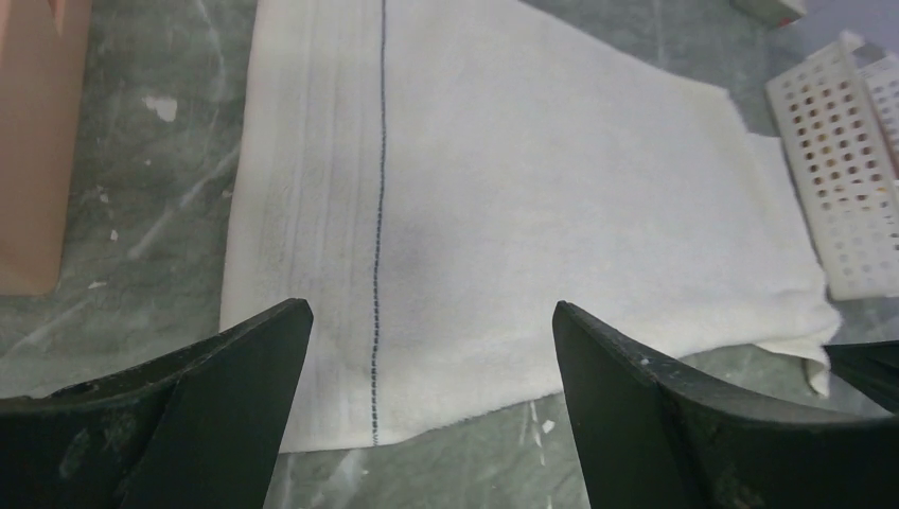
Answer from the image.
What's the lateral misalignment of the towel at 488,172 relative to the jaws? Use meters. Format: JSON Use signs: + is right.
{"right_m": 0.03}
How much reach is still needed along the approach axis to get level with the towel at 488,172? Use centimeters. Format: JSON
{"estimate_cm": 15}
